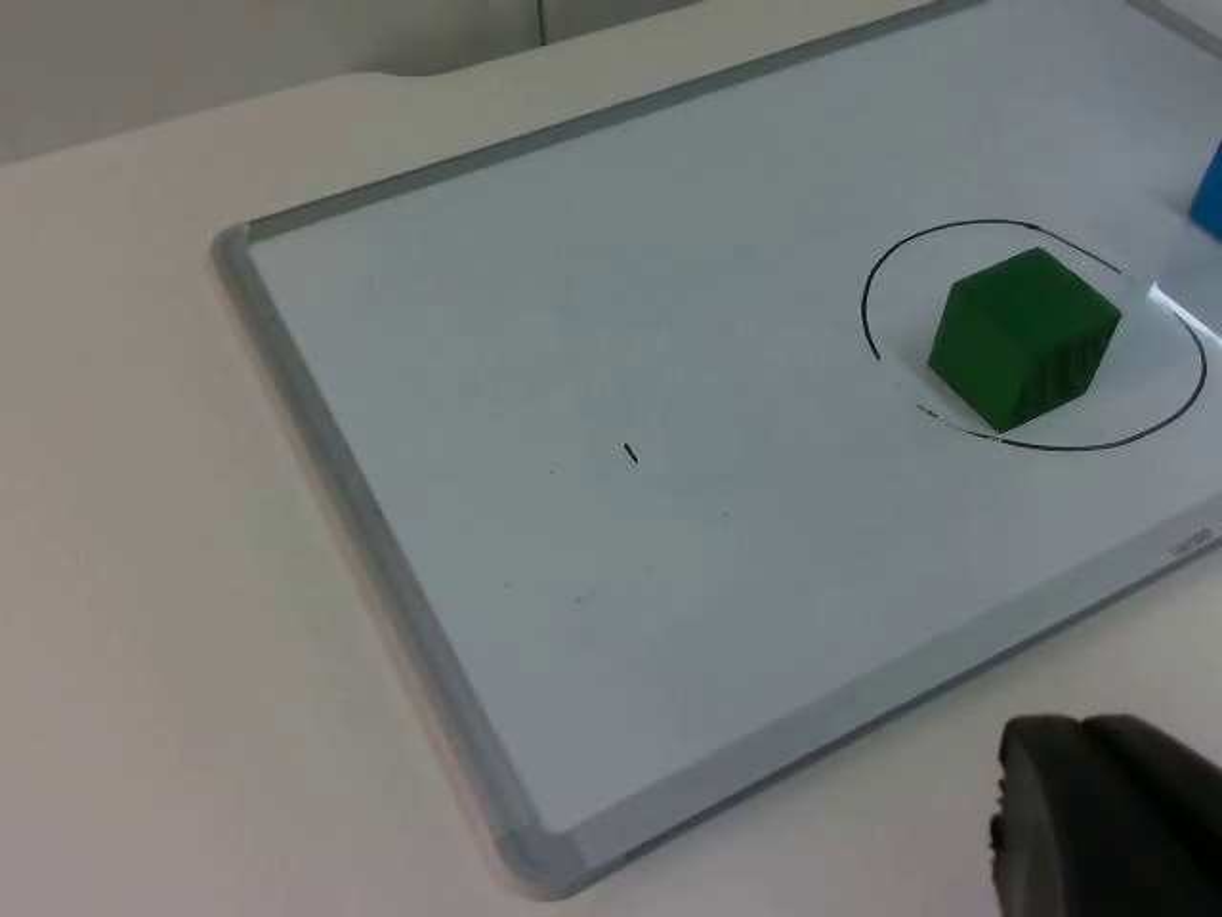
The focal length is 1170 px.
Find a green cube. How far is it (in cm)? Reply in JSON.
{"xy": [1024, 333], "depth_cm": 47.7}
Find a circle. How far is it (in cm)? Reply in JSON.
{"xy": [1156, 377], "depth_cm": 52.8}
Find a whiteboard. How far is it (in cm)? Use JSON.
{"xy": [684, 524], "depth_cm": 48.2}
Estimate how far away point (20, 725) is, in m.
0.43
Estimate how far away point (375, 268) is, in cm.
59.5
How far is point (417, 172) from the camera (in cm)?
64.4
